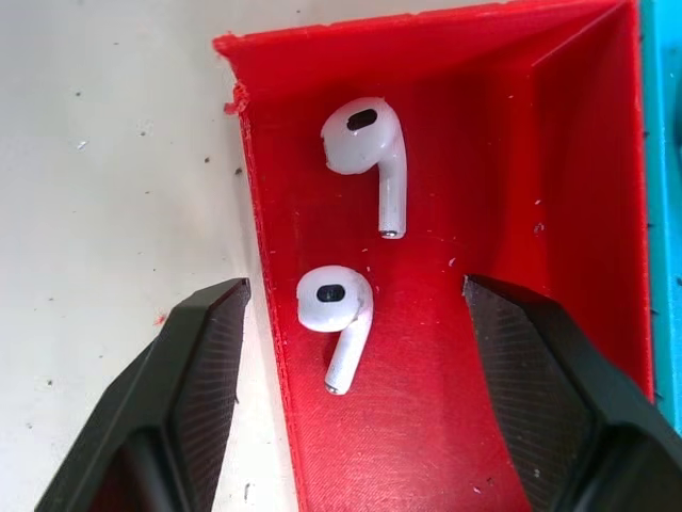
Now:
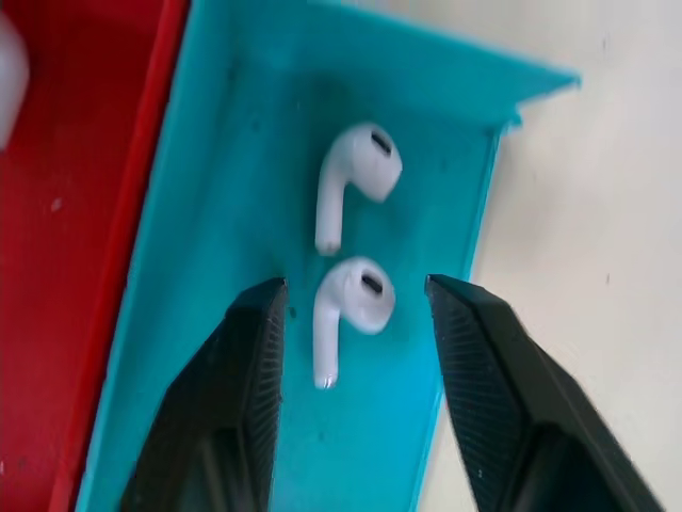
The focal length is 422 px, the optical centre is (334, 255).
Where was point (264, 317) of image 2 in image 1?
on the gripper
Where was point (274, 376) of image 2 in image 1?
on the gripper
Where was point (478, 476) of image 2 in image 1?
on the gripper
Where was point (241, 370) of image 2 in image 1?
on the gripper
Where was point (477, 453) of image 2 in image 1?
on the gripper
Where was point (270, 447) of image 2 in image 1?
on the gripper
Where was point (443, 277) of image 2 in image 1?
on the gripper
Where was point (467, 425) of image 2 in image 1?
on the gripper
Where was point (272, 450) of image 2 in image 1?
on the gripper
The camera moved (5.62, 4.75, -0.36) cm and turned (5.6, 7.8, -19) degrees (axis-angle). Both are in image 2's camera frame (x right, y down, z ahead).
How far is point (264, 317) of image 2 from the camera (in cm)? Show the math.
In image 1: it moves with the camera, so can't triangulate
Depth ≈ 7.5 cm
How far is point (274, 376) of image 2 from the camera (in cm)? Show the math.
In image 1: it moves with the camera, so can't triangulate
Depth ≈ 7.6 cm
